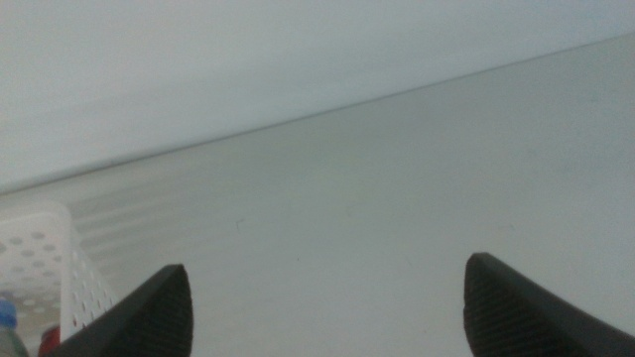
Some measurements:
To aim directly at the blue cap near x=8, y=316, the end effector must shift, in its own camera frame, down.
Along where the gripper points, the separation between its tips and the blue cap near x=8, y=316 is 181 millimetres.
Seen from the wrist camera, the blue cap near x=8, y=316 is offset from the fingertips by 238 millimetres left.
